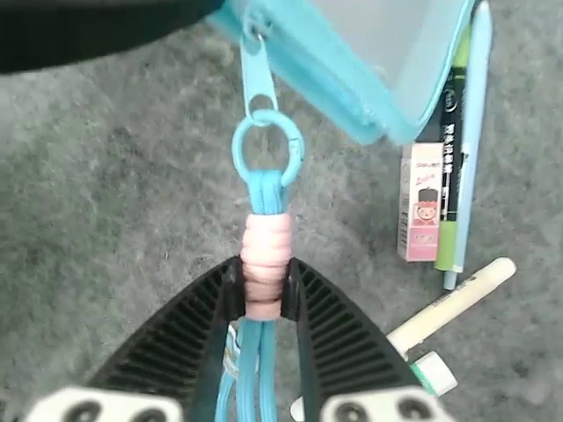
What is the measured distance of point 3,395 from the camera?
208 millimetres

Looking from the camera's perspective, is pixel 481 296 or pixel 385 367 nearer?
pixel 385 367

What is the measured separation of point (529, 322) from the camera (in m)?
0.221

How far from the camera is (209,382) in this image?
9.2 cm

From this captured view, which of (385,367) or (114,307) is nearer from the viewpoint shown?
(385,367)

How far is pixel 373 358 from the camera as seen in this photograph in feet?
0.296

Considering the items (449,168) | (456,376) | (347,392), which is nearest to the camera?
(347,392)

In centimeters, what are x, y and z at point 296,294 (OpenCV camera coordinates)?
(0.2, 2.5, 12.0)

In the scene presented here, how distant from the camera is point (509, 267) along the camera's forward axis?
21.1 cm

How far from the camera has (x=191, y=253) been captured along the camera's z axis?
20.5 centimetres

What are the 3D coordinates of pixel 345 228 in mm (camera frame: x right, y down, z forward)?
(29, 9, 208)

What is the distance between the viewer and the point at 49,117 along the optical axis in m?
0.193

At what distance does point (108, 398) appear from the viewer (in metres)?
0.072

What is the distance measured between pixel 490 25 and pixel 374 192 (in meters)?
0.102

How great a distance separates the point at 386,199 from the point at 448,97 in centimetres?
5.8

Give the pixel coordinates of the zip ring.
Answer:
(266, 149)

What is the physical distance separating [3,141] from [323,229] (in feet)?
0.535

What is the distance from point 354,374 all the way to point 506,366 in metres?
0.181
